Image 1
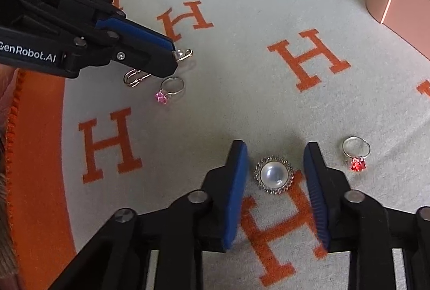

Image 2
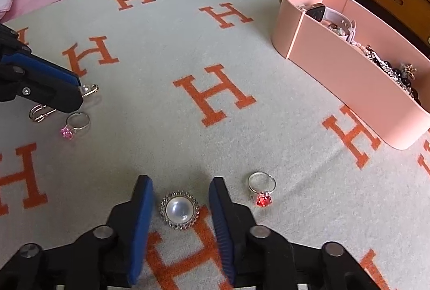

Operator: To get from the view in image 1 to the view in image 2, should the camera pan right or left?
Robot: Right.
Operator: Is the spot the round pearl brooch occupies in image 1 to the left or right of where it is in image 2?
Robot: Right.
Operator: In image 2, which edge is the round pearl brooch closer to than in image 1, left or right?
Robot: Left.
